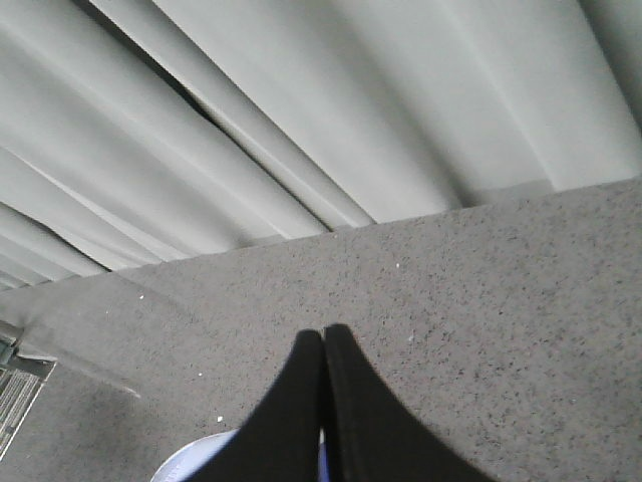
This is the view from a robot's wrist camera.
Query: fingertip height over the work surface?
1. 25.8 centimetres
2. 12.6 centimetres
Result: 1.
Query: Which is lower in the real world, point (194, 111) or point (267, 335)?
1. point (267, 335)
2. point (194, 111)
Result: 1.
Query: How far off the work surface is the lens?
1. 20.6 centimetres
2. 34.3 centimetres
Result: 2.
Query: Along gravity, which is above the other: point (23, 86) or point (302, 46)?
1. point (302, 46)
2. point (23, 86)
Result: 2.
